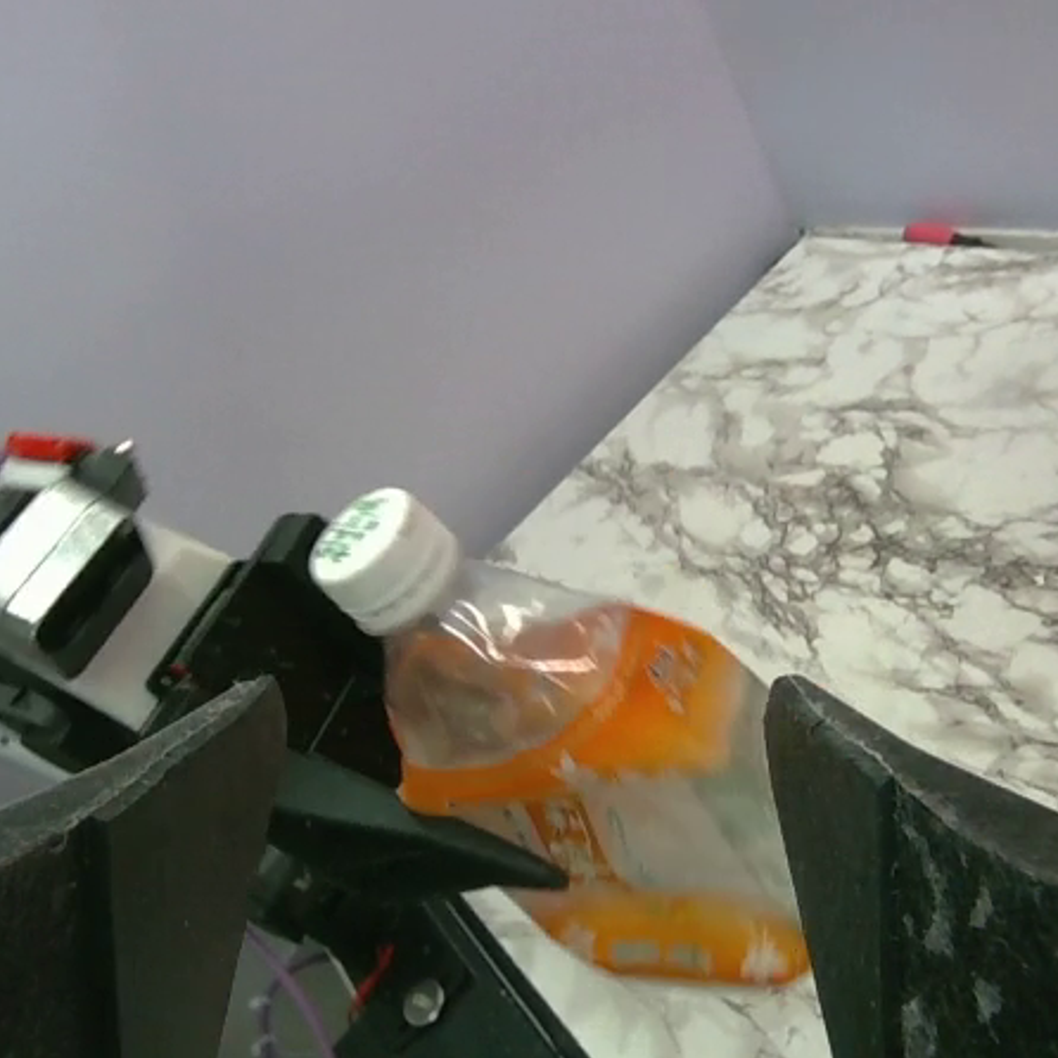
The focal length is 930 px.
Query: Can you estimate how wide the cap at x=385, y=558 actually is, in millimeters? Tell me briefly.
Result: Something like 31 mm.
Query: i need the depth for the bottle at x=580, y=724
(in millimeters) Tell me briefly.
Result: Approximately 222 mm.
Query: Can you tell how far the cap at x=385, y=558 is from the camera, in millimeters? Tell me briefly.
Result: Close to 209 mm.
